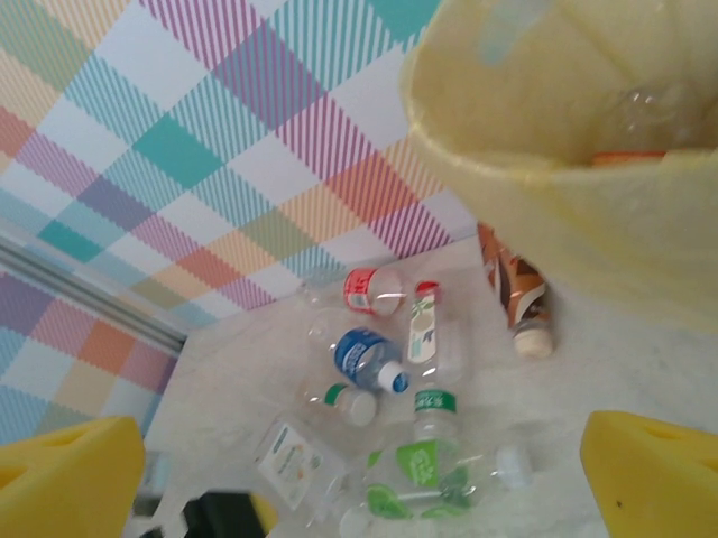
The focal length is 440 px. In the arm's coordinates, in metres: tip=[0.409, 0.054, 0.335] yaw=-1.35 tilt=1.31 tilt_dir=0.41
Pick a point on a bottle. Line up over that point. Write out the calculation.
Bottle: pixel (367, 358)
Where the gripper would land: below the image
Error right in the image: about -0.184 m
Error up in the image: about 0.237 m
Image right, in the arm's axes = (cos(yaw), sin(yaw)) = (cos(-1.35), sin(-1.35)) = (0.219, -0.976)
Image up, in the arm's axes = (-sin(yaw), cos(yaw)) = (0.976, 0.219)
Move = error right * image right + error up * image up = -0.184 * (0.219, -0.976) + 0.237 * (0.976, 0.219) = (0.191, 0.231) m
Goal = tip + move = (0.409, 0.054) + (0.191, 0.231) = (0.600, 0.285) m
Distance to move = sqrt(0.191^2 + 0.231^2) = 0.300 m
Already lined up (within 0.02 m)? 0.300 >= 0.02, so no
